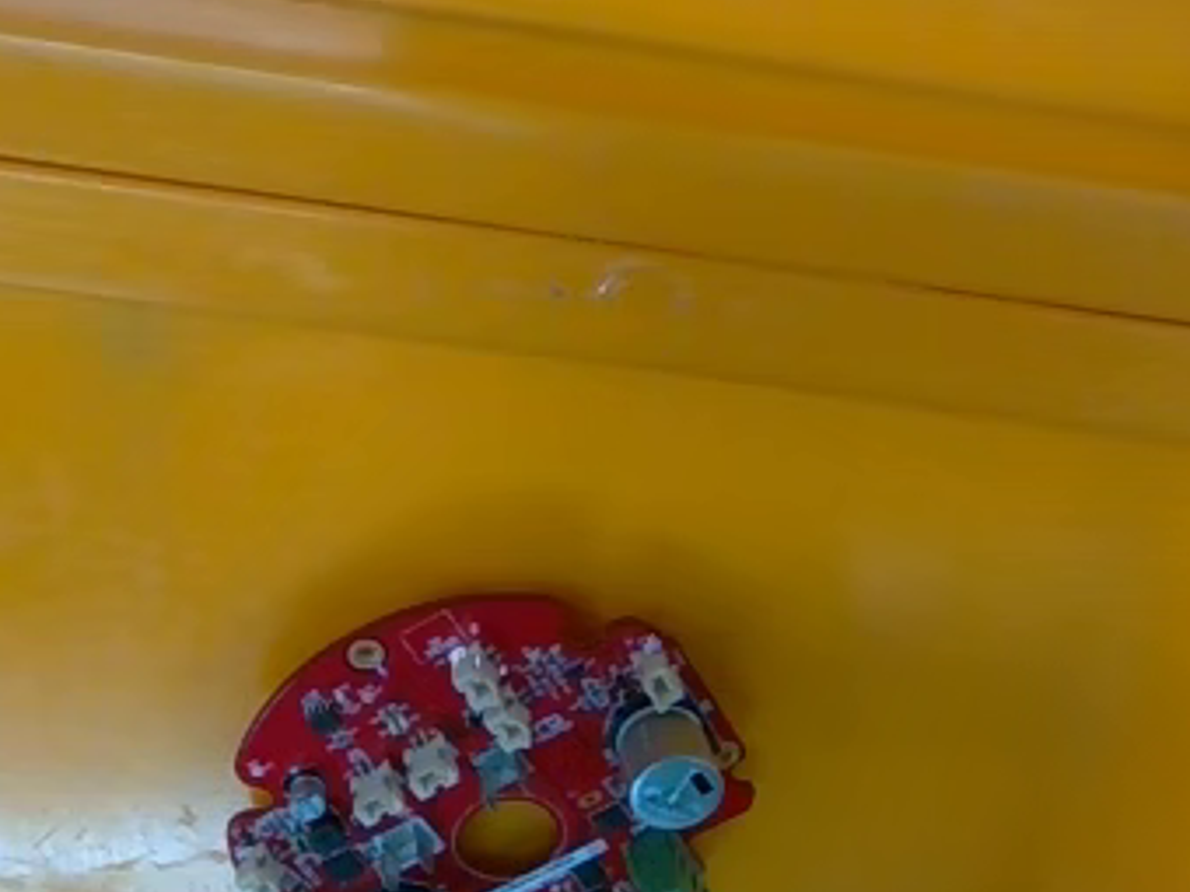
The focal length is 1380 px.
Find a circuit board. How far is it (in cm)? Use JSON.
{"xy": [369, 767], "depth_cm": 24.3}
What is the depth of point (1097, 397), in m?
0.169
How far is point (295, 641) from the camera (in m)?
0.250
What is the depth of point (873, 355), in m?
0.168
